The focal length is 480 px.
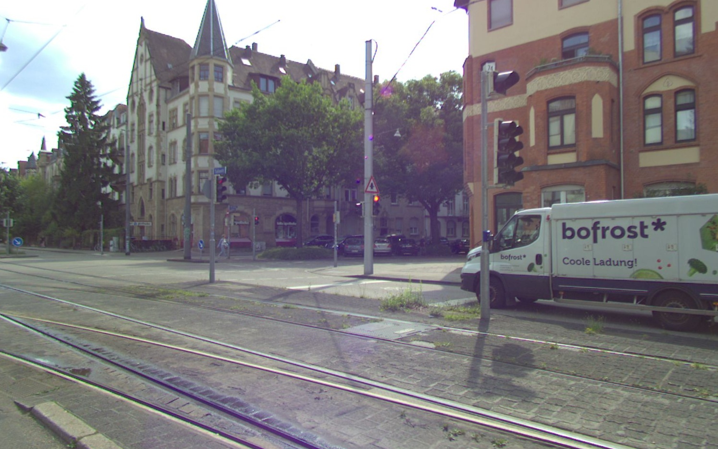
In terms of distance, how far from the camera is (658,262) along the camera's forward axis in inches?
336

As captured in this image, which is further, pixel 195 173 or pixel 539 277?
pixel 195 173

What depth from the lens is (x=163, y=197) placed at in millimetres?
53940

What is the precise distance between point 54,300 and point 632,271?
541 inches

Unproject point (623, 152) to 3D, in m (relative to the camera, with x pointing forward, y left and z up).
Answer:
(20.89, -11.23, 2.98)

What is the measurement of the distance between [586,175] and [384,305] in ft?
42.4

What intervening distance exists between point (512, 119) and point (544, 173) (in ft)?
13.7

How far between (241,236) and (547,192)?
1479 inches

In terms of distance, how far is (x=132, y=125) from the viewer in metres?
55.6

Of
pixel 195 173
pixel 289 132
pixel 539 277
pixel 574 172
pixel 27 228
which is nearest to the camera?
pixel 539 277

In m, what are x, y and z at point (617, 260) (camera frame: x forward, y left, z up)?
(8.96, -4.69, -0.64)

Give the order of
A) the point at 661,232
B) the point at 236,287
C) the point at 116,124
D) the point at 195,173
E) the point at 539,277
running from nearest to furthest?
the point at 661,232
the point at 539,277
the point at 236,287
the point at 195,173
the point at 116,124

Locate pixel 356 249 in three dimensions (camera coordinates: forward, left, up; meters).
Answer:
(38.01, 0.24, -1.87)

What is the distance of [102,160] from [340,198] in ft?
97.7

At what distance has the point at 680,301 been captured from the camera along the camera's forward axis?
27.6ft

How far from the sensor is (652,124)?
815 inches

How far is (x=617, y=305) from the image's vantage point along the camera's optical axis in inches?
355

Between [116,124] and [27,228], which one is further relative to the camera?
[27,228]

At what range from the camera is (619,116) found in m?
21.0

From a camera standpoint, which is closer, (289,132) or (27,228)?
(289,132)

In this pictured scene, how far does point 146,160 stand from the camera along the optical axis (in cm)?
5232

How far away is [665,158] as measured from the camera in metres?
20.0

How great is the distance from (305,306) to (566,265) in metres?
5.55
